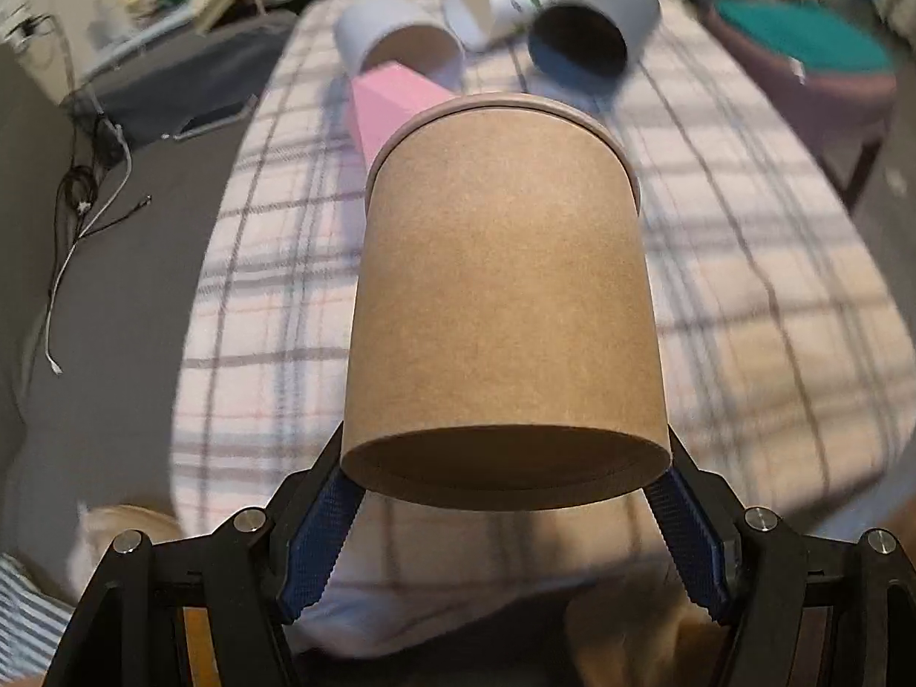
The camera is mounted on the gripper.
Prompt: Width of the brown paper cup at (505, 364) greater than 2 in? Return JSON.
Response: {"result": true}

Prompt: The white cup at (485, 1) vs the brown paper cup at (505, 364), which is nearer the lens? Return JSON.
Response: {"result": "brown paper cup"}

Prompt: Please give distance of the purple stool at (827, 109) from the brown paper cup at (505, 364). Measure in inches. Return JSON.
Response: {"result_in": 22.7}

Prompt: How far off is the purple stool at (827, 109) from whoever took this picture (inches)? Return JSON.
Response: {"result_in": 16.2}

